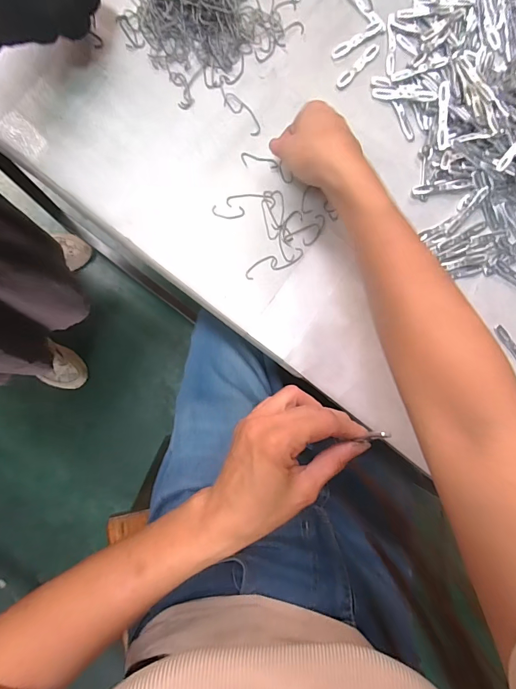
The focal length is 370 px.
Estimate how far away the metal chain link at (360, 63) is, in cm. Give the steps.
Edge pixels: (378, 44), (337, 88)
True span: about 6.6 cm
Span in the image = sqrt((378 - 337)^2 + (88 - 44)^2) = 60 px
Distance from the camera = focal length * true span / span in the image = 370 * 6.6 / 60 = 40.7 cm
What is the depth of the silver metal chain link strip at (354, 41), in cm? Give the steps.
Edge pixels: (331, 57), (383, 23)
True span: about 6.8 cm
Span in the image = sqrt((383 - 331)^2 + (57 - 23)^2) = 62 px
Distance from the camera = focal length * true span / span in the image = 370 * 6.8 / 62 = 40.6 cm
